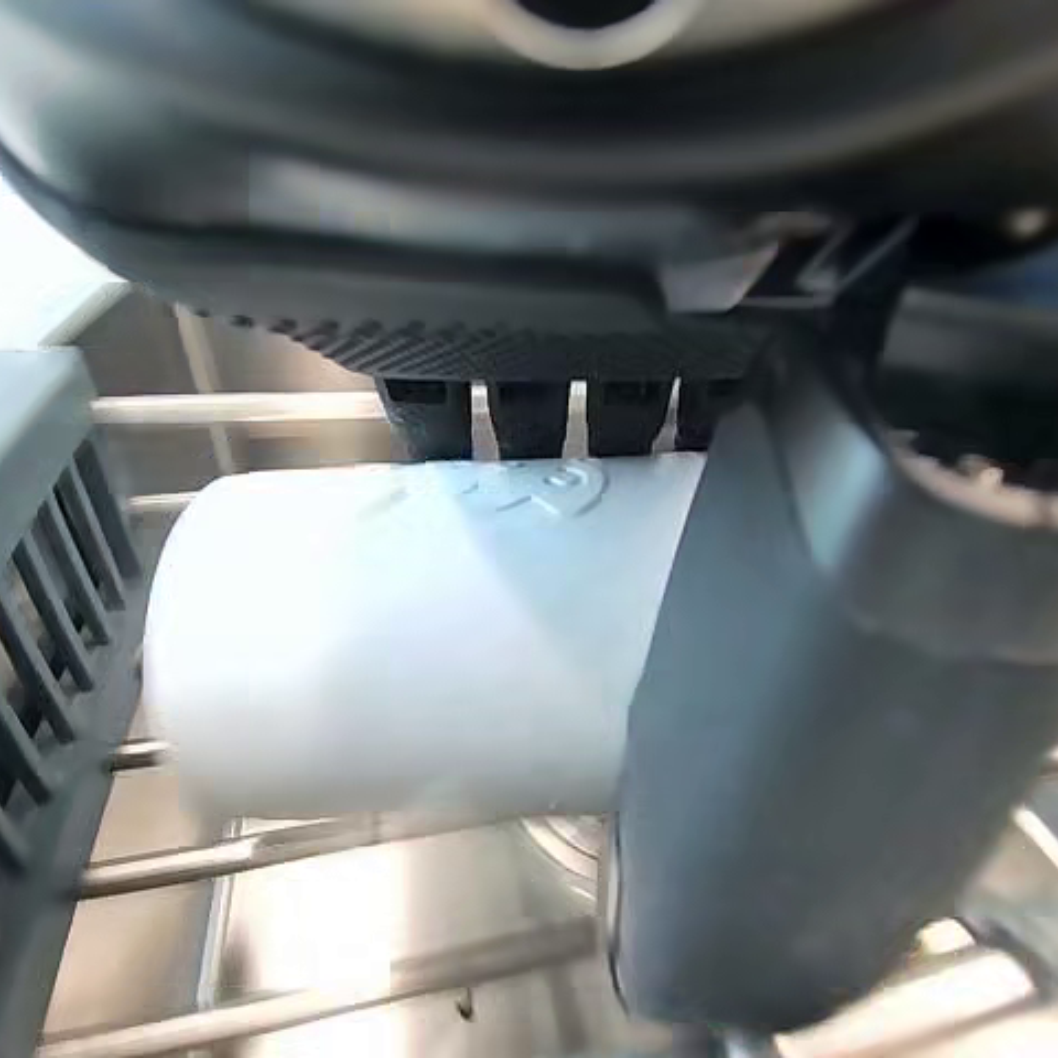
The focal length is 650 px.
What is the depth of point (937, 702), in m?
0.05
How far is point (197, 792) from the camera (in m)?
0.09
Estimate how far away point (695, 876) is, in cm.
6.6
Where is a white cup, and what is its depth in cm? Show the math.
Location: (380, 640)
Endpoints: (420, 463), (431, 813)
Size in pixels = sqrt((431 - 420)**2 + (813 - 463)**2) = 350 px
Actual size ~ 4.9 cm
Distance = focal length * actual size / size in pixels = 650 * 4.9 / 350 = 9.1 cm
